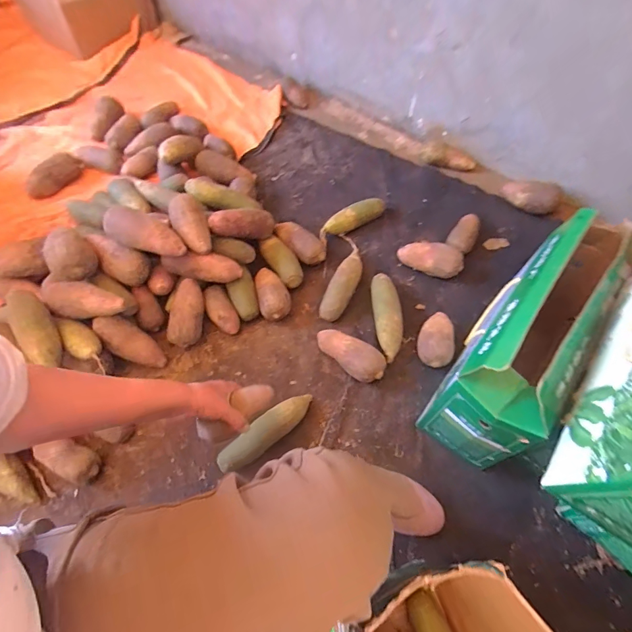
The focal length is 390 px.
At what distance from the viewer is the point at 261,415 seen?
28.75 inches

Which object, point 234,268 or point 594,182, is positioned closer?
point 234,268

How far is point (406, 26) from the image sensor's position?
1.031m

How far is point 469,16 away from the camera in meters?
0.864

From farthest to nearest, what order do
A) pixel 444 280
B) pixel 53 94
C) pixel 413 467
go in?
pixel 53 94 → pixel 444 280 → pixel 413 467

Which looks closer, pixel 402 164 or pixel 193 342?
pixel 193 342

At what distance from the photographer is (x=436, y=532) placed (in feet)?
2.156

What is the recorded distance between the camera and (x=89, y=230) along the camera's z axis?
0.890m

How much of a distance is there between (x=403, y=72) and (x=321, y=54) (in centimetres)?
25.2

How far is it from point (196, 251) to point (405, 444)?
569 mm

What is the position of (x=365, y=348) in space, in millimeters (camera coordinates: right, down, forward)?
(100, 67, 792)

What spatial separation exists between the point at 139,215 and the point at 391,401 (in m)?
0.621

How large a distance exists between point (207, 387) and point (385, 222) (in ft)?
2.226

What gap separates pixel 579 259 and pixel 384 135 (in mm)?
713

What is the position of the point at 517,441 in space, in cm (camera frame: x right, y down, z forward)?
(29.8, 18.5, 57.3)

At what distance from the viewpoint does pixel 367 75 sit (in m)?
1.158

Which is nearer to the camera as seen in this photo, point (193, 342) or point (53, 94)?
point (193, 342)

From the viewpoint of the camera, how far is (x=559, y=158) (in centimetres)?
97.8

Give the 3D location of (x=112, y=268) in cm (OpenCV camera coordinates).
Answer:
(-40.6, -9.5, 77.2)

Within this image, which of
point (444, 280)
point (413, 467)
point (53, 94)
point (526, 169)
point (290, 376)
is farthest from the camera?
point (53, 94)

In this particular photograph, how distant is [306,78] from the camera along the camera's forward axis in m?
1.184

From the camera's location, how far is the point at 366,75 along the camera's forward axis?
3.800 feet

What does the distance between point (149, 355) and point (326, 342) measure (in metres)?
0.354
